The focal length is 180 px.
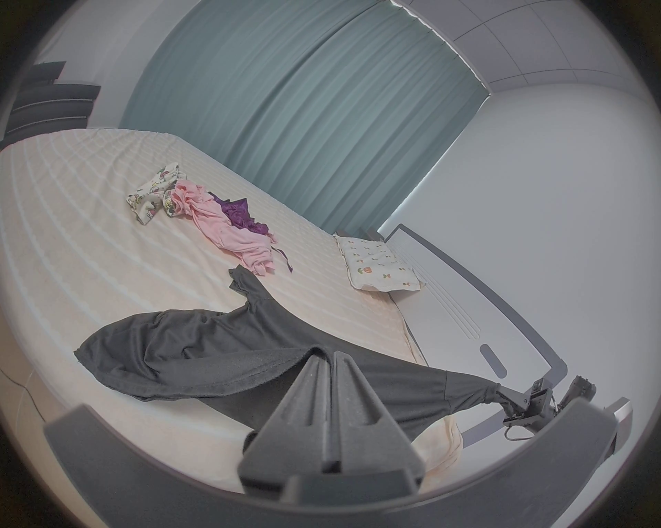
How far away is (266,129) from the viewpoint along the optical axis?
1.282 metres

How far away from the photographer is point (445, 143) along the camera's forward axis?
1.416 m

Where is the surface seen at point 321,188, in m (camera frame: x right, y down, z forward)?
(-0.074, -0.708, 1.596)

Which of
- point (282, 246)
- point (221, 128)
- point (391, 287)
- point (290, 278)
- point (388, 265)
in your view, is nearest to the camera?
point (290, 278)

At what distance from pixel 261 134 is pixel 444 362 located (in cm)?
202.7

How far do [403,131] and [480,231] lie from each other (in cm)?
122.7

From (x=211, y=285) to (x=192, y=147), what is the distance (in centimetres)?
133.0

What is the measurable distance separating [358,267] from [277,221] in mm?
521

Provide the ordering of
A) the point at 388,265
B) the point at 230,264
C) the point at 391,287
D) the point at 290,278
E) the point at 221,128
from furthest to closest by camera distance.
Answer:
the point at 221,128 → the point at 388,265 → the point at 391,287 → the point at 290,278 → the point at 230,264

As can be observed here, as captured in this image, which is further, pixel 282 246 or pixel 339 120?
pixel 339 120

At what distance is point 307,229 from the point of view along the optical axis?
1.186 m

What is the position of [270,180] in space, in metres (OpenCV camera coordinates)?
(-0.545, -0.770, 1.512)

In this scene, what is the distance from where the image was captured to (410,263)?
1.124 metres

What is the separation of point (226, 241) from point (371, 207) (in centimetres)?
154.8

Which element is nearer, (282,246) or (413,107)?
(282,246)

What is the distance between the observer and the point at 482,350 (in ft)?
1.697

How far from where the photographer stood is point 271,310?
0.381m

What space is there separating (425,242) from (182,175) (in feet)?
4.431

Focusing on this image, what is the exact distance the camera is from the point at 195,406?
0.547 ft

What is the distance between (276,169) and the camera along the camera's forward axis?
146.8 centimetres

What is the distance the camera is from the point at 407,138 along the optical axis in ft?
4.602

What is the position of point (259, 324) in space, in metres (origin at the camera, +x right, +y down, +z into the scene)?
(-0.150, 0.128, 0.353)
